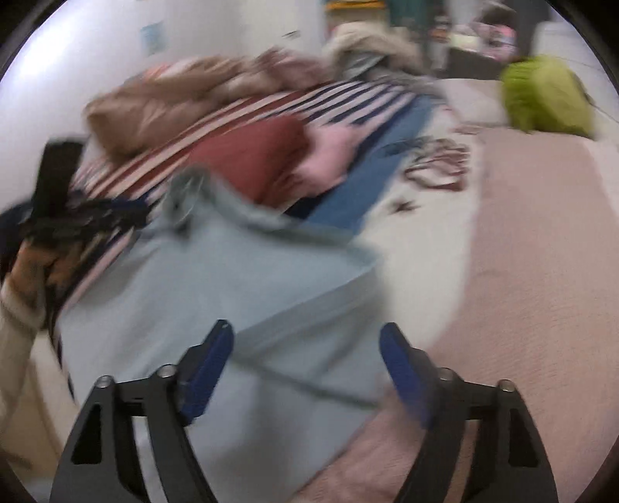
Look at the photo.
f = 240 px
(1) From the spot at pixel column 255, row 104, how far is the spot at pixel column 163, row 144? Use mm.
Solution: 368 millimeters
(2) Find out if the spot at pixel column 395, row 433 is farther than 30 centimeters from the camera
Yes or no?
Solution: no
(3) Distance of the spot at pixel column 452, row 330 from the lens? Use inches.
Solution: 5.7 inches
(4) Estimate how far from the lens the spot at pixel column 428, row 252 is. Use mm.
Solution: 222 millimeters
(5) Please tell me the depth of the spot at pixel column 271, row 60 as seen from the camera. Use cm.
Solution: 69.7 centimeters
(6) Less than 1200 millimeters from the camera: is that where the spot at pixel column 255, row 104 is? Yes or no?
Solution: yes
